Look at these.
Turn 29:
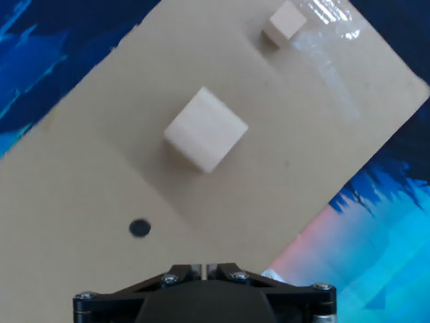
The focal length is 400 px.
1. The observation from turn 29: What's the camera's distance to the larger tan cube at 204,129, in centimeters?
Approx. 39.4 centimetres.
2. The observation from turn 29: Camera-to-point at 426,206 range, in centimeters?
Approx. 48.9 centimetres.
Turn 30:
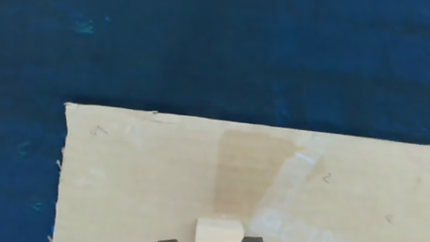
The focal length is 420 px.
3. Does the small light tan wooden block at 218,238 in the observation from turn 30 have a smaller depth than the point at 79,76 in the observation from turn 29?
Yep.
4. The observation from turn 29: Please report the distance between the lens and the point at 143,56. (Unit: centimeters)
Approx. 44.7 centimetres.
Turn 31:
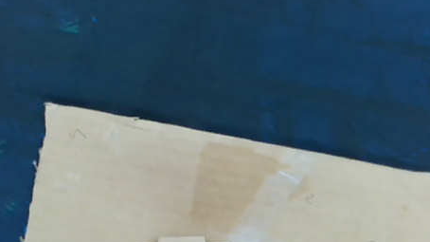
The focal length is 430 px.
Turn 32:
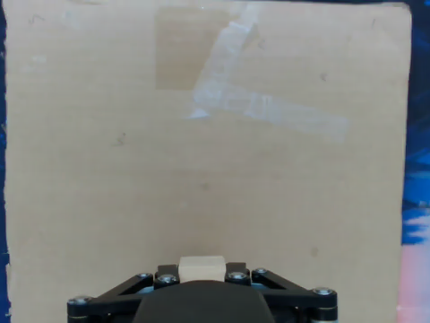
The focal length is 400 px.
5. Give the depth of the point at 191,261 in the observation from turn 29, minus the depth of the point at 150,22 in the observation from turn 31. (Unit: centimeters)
15.7 centimetres.
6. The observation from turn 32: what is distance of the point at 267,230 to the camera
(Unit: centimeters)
Approx. 30.2 centimetres.
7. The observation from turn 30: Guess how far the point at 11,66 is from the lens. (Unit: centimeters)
Approx. 29.9 centimetres.
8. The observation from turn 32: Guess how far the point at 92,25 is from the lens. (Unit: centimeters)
Approx. 29.2 centimetres.
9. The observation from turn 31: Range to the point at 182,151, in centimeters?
Approx. 29.2 centimetres.
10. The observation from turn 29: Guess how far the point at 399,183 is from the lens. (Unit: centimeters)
Approx. 48.5 centimetres.
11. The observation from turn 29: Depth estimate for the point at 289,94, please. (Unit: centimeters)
Approx. 46.5 centimetres.
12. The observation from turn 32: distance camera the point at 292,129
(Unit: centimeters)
Approx. 30.0 centimetres.
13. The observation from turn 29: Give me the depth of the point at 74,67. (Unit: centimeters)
Approx. 44.1 centimetres.
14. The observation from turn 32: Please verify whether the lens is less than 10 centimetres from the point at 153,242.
Nope.
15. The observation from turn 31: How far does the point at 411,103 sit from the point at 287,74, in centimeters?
Approx. 8.7 centimetres.
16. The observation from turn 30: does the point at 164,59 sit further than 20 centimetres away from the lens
Yep.
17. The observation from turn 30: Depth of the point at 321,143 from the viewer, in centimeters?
Approx. 29.7 centimetres.
